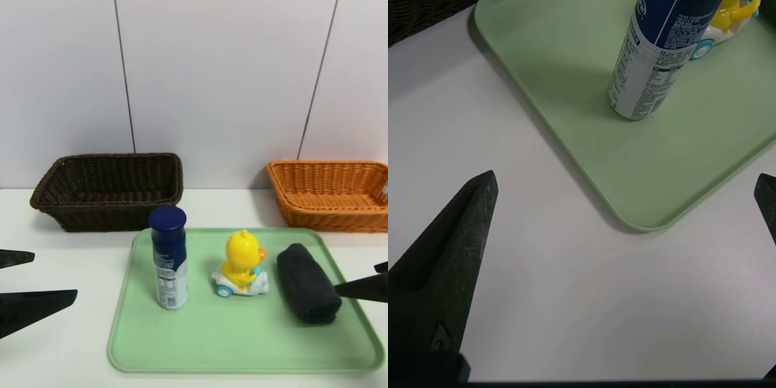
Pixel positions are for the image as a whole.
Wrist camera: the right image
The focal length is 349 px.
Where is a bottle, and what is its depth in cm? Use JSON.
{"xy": [652, 59], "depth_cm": 23.4}
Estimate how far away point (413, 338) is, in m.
0.066
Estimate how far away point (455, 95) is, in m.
0.300
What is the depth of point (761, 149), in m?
0.330
